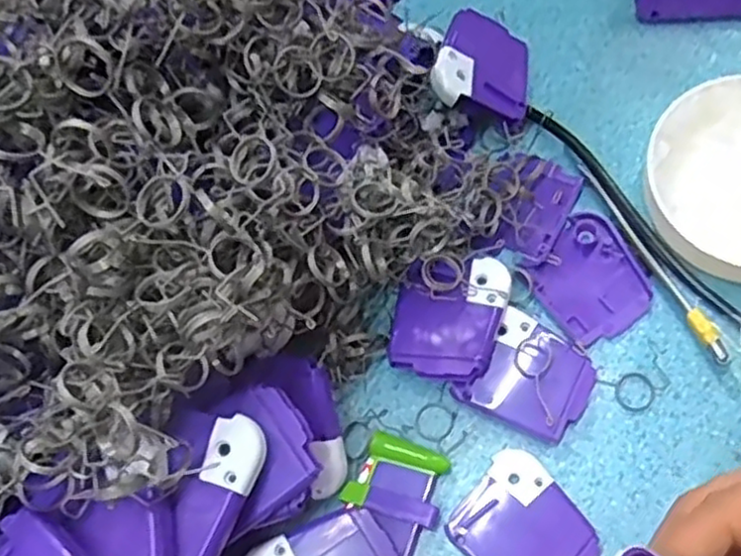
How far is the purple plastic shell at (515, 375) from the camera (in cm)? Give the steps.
Edges: (491, 354), (583, 413)
Actual span ≈ 5.2 cm
Apparent span = √((583 - 491)² + (413 - 354)²) = 109 px
Focal length ≈ 700 px
Depth = focal length × actual span / apparent span = 700 × 5.2 / 109 = 33.4 cm
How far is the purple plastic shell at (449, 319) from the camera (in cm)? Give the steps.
Edges: (474, 259), (474, 378)
Actual span ≈ 5.5 cm
Apparent span = 378 - 259 = 119 px
Depth = focal length × actual span / apparent span = 700 × 5.5 / 119 = 32.4 cm
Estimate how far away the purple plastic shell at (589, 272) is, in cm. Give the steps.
Edges: (568, 218), (643, 315)
Actual span ≈ 6.1 cm
Apparent span = √((643 - 568)² + (315 - 218)²) = 123 px
Depth = focal length × actual span / apparent span = 700 × 6.1 / 123 = 34.7 cm
